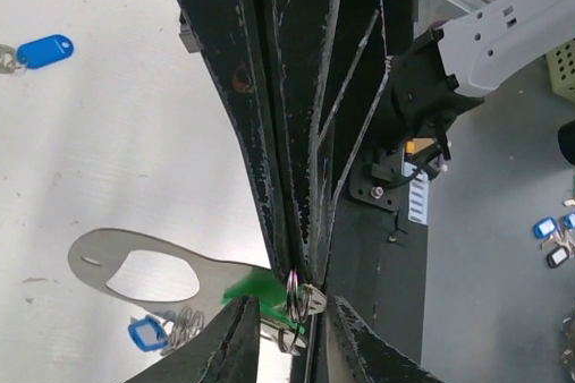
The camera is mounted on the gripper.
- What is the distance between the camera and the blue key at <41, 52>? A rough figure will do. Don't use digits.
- Seventeen inches
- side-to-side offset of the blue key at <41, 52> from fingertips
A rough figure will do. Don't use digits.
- Left: nine inches
